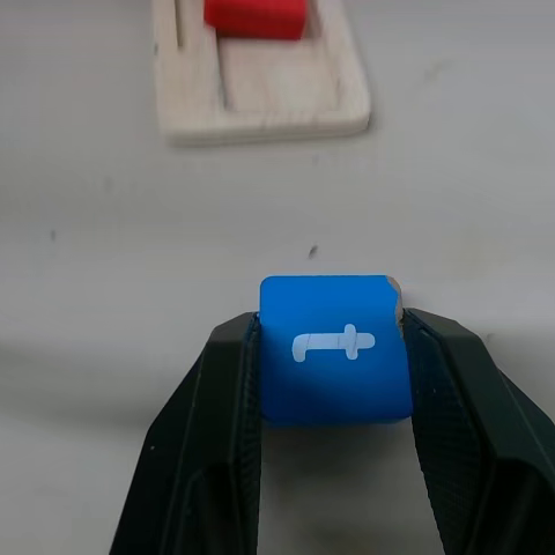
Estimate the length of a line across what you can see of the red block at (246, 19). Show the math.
Real size ~ 3.0 cm
Edge pixels: (205, 19), (305, 19)
Size in pixels = 305 - 205 = 100 px
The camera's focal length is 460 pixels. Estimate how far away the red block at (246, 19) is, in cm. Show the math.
Distance from the camera = focal length * real size / size in pixels = 460 * 3.0 / 100 = 13.8 cm
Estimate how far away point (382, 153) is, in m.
0.125
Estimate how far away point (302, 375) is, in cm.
8.7
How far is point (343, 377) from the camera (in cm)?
8.7
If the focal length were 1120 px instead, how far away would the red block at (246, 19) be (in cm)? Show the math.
Distance from the camera = focal length * real size / size in pixels = 1120 * 3.0 / 100 = 33.6 cm
